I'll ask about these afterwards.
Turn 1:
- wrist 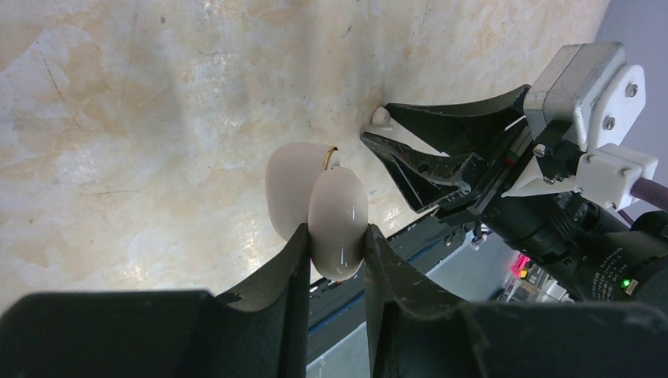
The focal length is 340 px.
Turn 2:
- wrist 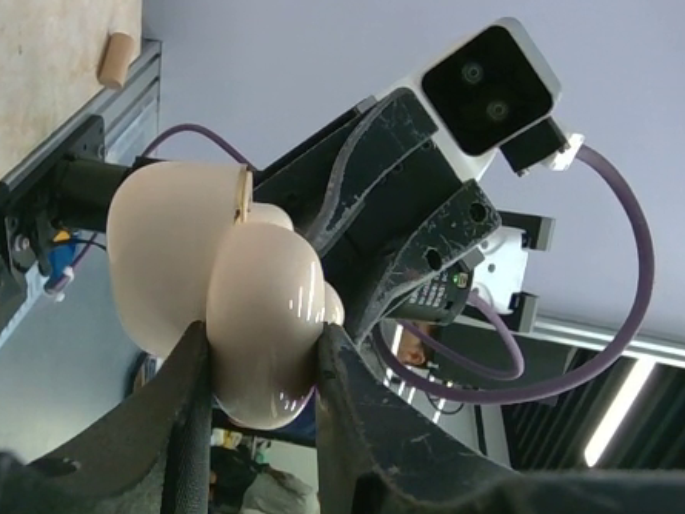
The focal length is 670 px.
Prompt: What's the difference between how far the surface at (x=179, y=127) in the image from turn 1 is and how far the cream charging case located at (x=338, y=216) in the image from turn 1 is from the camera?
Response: That's about 6.8cm.

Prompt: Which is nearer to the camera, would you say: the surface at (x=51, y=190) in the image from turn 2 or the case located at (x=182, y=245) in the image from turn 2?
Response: Closer: the case located at (x=182, y=245) in the image from turn 2

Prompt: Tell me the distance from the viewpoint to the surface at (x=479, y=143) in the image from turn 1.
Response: 24.0cm from the camera.

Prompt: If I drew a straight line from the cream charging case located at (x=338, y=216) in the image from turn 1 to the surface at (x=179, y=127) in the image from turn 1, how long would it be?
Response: Roughly 12.0cm in a straight line.

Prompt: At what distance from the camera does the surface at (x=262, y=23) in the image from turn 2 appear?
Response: The camera is 77.3cm from the surface at (x=262, y=23) in the image from turn 2.

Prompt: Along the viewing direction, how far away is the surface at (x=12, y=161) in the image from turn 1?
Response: Looks like 14.8cm.

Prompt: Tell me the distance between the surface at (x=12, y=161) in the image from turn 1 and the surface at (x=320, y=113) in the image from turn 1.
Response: Somewhere around 17.2cm.

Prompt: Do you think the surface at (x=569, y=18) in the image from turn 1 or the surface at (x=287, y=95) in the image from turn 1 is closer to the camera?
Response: The surface at (x=287, y=95) in the image from turn 1 sits closer.

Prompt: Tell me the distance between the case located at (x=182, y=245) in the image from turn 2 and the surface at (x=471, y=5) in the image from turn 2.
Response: It comes to 69.6cm.

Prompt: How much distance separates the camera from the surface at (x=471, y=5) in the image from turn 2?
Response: The camera is 74.9cm from the surface at (x=471, y=5) in the image from turn 2.

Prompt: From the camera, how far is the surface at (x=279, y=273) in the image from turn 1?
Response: The camera is 9.0cm from the surface at (x=279, y=273) in the image from turn 1.

